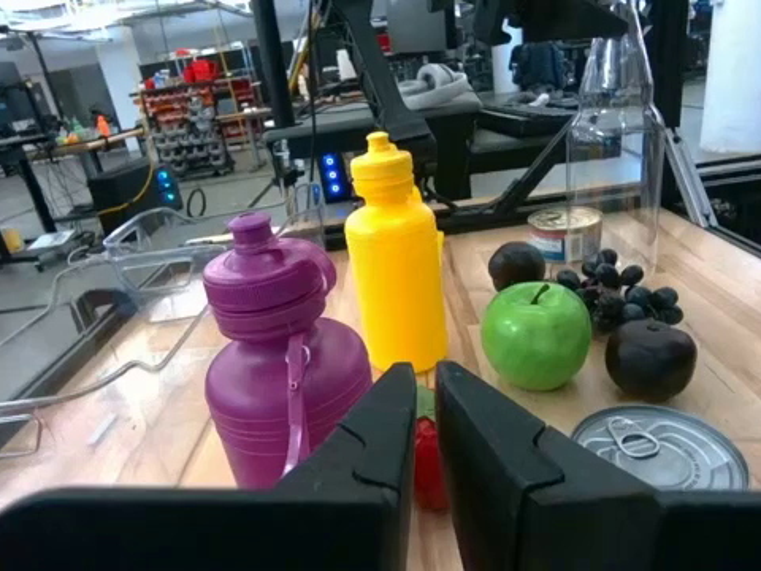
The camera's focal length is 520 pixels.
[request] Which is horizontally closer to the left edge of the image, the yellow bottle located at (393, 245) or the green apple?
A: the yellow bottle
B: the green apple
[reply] A: the yellow bottle
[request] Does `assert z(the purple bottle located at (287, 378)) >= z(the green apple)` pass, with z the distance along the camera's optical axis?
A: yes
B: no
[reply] B: no
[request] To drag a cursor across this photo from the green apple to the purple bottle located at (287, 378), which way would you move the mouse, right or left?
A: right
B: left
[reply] B: left
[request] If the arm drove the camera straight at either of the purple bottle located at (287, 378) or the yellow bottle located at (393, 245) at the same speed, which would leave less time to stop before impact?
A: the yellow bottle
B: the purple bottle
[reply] B: the purple bottle
